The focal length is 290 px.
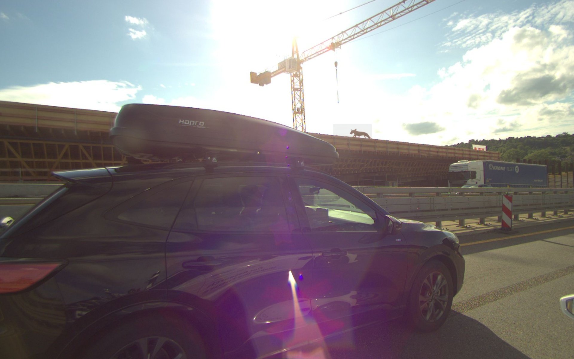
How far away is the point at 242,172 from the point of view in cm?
220

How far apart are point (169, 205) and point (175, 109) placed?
2.63ft

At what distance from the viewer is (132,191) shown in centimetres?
183

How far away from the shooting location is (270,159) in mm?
2496

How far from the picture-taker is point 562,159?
58.0 meters

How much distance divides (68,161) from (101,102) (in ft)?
1.44

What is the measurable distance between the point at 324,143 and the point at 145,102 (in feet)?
84.1

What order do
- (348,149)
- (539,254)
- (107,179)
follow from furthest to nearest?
(348,149) → (539,254) → (107,179)

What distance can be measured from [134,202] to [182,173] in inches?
14.8

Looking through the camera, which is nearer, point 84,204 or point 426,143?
point 84,204

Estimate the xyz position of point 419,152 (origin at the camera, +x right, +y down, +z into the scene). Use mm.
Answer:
(15371, -3279, 34652)

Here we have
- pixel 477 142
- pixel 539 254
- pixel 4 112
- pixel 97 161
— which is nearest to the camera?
pixel 97 161

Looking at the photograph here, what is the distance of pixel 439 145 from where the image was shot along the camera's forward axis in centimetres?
3649

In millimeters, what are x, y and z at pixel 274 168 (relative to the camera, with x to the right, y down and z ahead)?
(-115, -99, 2344)

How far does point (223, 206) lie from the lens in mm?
3022

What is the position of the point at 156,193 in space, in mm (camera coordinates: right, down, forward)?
(-977, 83, 2164)

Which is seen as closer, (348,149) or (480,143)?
(348,149)

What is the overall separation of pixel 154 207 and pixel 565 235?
37.1 feet

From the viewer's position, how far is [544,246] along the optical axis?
280 inches

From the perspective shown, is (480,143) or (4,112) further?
(480,143)

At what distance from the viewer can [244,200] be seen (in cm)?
226

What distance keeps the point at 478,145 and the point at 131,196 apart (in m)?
48.3

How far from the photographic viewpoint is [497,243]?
743cm
